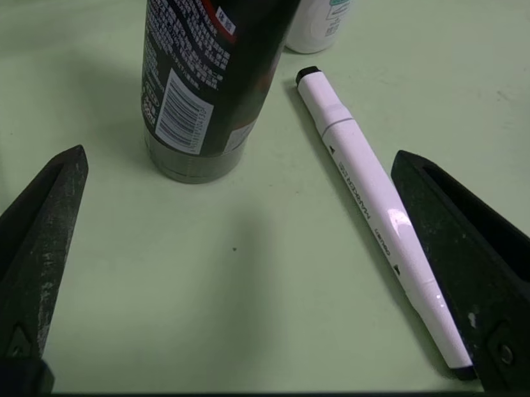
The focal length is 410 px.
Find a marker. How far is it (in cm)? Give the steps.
Location: (367, 179)
Opposite edges: (306, 68), (473, 377)
Apparent size = sqrt((473 - 306)^2 + (377 - 68)^2) = 351 px
Actual size: about 15.2 cm
Depth = focal length * actual size / apparent size = 410 * 15.2 / 351 = 17.8 cm
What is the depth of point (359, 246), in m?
0.182
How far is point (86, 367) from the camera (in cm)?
15.2
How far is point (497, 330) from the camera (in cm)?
7.8
